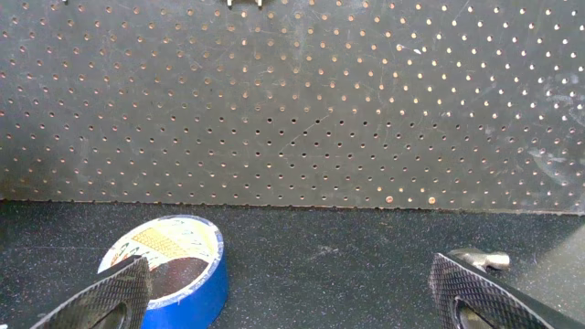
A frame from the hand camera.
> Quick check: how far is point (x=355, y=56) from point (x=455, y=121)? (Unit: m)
Somewhere around 0.130 metres.
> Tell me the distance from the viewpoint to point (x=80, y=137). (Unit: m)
Roughly 0.326 metres from the viewpoint.
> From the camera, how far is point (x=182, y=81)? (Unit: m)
It's 0.305 metres away.
